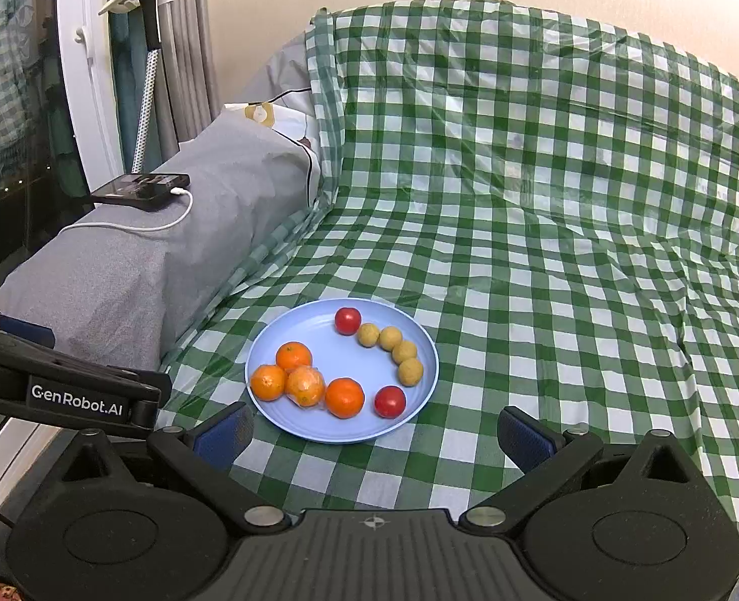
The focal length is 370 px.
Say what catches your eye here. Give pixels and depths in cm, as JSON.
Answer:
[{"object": "light blue plate", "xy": [298, 328], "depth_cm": 44.0}, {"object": "phone", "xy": [139, 190], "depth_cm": 40.2}, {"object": "grey covered armrest", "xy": [153, 263], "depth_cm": 36.5}]

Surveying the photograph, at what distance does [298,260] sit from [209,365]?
237 millimetres

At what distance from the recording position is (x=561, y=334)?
43.6cm

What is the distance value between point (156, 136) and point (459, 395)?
0.96 meters

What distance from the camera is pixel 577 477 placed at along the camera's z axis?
0.219 feet

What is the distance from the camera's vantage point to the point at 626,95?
520mm

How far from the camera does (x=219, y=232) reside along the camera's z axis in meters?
0.46

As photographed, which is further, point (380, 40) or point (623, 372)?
point (380, 40)

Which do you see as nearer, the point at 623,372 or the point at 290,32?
the point at 623,372

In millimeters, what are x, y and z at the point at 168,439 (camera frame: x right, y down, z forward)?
(-50, 34, 80)

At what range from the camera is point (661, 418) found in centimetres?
31.8

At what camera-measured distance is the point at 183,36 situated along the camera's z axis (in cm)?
76.1

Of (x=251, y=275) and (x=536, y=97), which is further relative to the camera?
(x=536, y=97)

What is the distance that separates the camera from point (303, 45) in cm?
65.3

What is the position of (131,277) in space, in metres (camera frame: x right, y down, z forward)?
(-0.250, -0.027, 0.341)

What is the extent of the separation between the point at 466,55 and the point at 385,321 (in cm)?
54.1

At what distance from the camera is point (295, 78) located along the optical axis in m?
0.68

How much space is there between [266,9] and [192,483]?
45.32 inches
